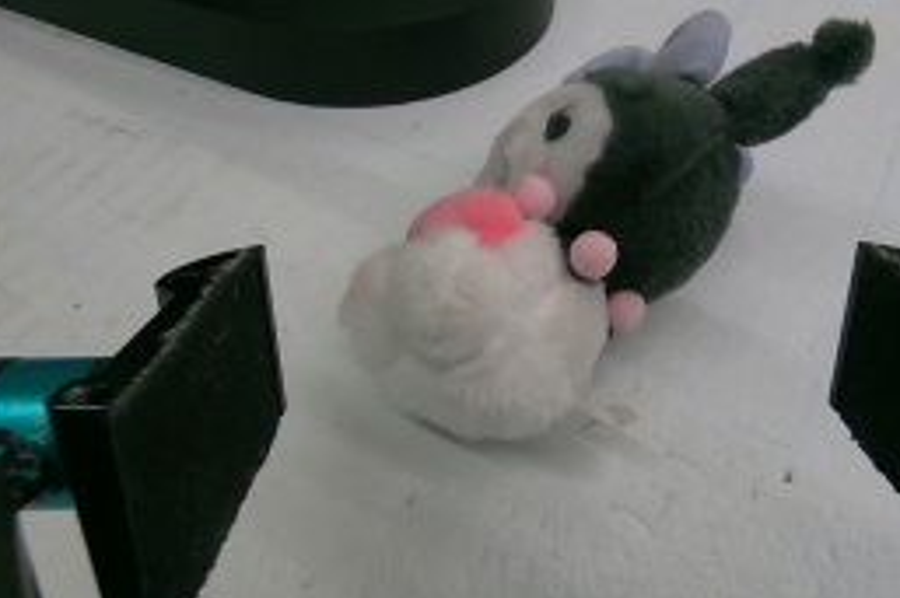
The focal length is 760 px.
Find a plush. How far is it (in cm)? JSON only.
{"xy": [530, 267], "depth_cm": 15.5}
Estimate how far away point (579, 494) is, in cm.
17.3
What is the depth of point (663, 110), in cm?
16.5
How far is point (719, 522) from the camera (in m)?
0.169
